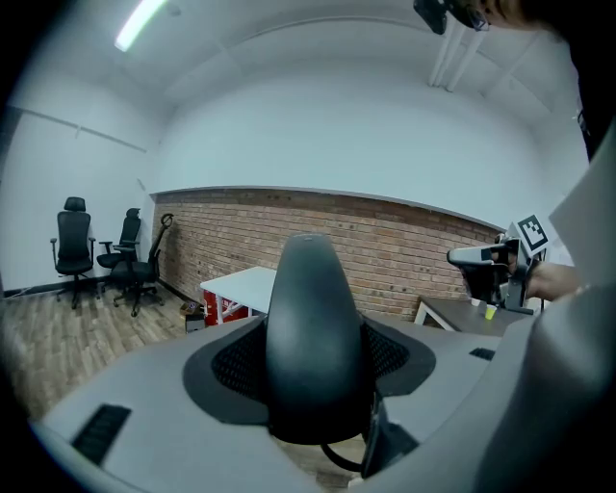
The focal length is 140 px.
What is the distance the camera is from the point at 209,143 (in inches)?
45.37

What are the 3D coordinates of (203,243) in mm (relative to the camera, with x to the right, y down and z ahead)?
(-1133, -32, 1366)

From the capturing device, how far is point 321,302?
0.100 meters

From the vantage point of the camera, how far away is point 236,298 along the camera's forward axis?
0.612 meters

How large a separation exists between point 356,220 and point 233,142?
1.299m

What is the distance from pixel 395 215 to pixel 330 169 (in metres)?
0.581

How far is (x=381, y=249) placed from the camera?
40.07 inches

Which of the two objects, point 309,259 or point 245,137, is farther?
point 245,137

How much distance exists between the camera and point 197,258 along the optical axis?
4.577ft

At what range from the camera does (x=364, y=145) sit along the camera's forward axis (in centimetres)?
87.7

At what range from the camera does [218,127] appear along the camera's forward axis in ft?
3.690

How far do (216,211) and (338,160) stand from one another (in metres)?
1.242

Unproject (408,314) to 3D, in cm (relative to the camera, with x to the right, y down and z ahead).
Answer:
(80.5, 55.3, 97.8)

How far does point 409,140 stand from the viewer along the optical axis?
0.804 m

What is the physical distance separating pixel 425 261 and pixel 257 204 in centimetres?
146.7

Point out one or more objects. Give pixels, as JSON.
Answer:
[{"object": "handset", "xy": [313, 348]}]

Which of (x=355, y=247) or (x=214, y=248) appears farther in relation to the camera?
(x=214, y=248)

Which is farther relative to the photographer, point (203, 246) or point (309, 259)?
point (203, 246)
